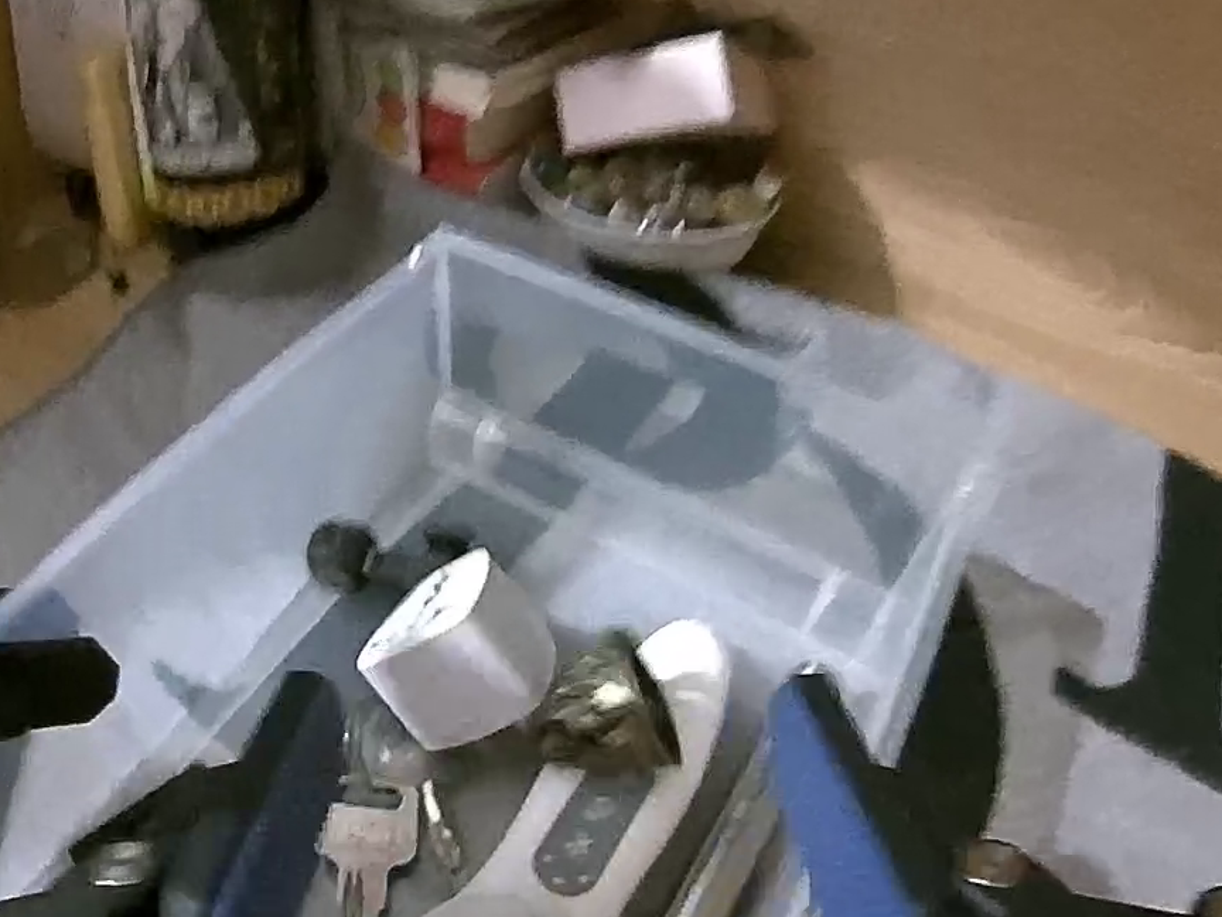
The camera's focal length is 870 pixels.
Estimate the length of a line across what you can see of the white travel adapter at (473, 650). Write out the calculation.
True size ≈ 4.3 cm
Opposite edges: (396, 718), (532, 600)
Size in the image = √((532 − 396)² + (718 − 600)²) = 180 px
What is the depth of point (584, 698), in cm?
18.7
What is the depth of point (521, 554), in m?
0.261
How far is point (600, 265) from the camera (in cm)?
33.1
